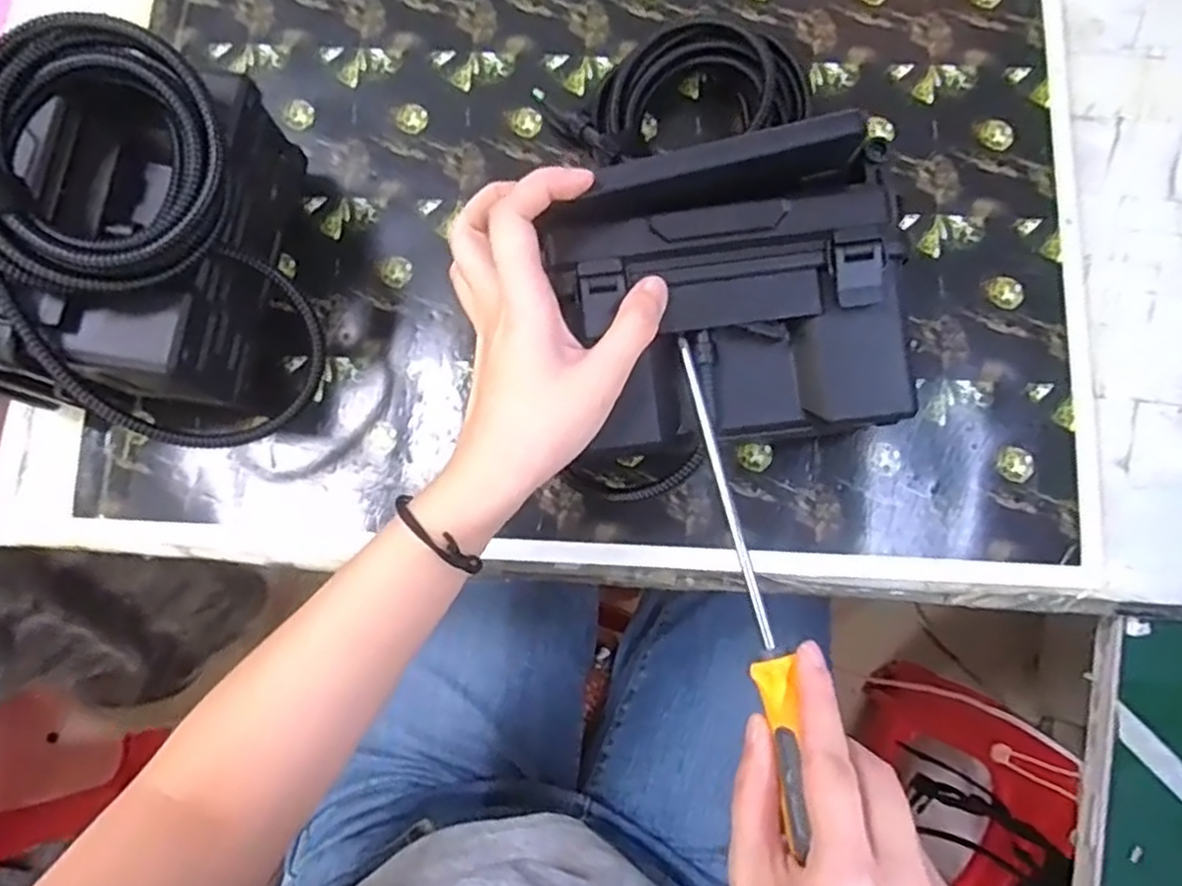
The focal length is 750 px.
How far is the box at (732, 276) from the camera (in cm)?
34.8
